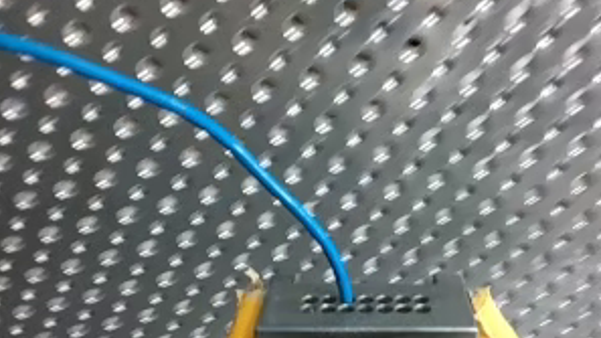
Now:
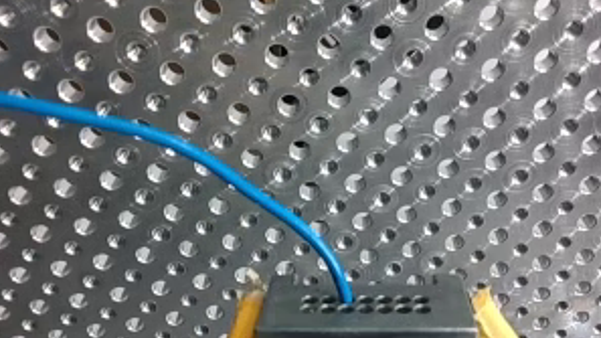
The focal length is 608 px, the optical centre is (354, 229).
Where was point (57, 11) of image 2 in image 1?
out of view
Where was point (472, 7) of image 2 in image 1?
out of view
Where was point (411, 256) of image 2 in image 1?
[578, 153]
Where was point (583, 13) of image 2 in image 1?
out of view
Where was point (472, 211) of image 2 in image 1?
out of view
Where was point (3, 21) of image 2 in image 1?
out of view
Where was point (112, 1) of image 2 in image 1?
out of view
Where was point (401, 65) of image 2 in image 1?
out of view
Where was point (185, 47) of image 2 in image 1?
out of view
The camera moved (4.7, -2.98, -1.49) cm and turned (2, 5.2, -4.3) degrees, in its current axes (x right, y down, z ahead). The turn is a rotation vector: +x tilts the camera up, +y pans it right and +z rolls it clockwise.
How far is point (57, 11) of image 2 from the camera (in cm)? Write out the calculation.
Match in image 1: out of view, so can't triangulate
Depth ≈ 21.7 cm
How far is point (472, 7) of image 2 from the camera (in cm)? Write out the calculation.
Match in image 1: out of view, so can't triangulate
Depth ≈ 22.2 cm
